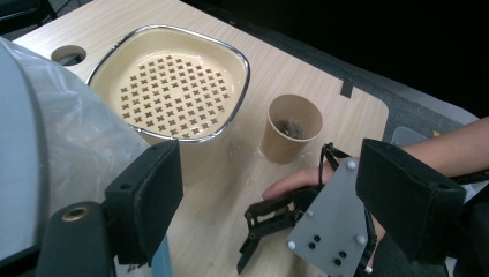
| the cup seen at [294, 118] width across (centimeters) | 10 |
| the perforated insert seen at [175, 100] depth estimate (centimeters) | 27 |
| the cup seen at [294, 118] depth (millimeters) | 356 |
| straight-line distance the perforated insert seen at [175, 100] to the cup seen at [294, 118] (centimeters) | 17 |
